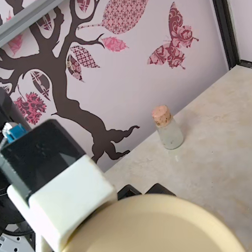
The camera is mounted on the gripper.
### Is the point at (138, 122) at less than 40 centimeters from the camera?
no

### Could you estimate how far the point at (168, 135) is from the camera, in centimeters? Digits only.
71.3

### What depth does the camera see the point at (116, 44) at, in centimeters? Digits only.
75.4

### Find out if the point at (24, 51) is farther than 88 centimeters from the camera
no

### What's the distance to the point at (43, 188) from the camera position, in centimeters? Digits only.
10.7

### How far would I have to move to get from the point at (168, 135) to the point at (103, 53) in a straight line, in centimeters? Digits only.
27.7

